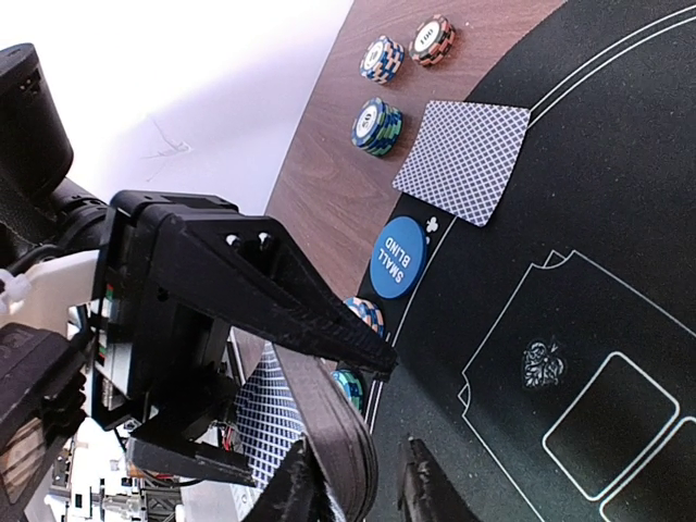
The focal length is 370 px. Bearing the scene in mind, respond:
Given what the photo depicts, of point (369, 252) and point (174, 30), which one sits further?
point (174, 30)

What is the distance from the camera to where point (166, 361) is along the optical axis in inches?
5.05

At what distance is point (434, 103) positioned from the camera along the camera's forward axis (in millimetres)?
217

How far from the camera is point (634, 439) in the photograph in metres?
0.086

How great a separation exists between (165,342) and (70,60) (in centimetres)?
49.6

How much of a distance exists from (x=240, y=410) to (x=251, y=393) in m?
0.010

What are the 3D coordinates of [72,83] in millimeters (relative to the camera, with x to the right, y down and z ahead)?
(-390, -243, 368)

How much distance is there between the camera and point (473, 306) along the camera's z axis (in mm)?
163

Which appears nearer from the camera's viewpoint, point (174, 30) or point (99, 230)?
point (99, 230)

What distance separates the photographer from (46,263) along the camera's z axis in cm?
8.8

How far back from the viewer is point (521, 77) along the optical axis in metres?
0.161

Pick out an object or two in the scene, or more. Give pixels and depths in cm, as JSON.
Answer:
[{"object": "blue small-blind disc", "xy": [399, 258], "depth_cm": 21.1}, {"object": "single card", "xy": [462, 162], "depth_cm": 18.6}]

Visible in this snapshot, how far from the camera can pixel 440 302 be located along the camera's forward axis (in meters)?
0.181

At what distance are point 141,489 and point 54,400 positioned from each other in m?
3.645

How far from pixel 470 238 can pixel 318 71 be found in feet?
1.334

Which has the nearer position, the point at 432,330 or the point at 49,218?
the point at 49,218

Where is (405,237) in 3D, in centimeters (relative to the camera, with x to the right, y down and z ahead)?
(3.0, -1.2, 21.2)

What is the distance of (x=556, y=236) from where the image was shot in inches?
5.23
